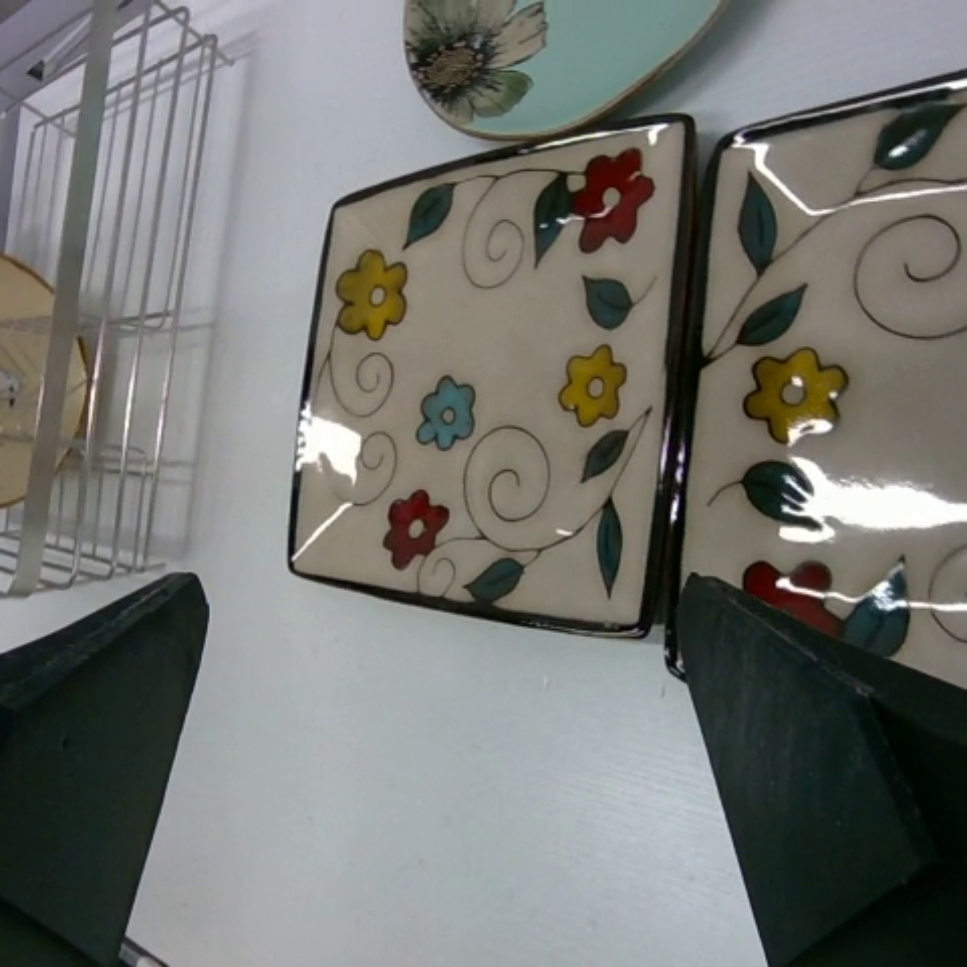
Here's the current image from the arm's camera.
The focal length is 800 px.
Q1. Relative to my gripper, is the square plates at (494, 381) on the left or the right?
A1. Right.

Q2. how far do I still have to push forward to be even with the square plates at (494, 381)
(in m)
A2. Around 0.188m to go.

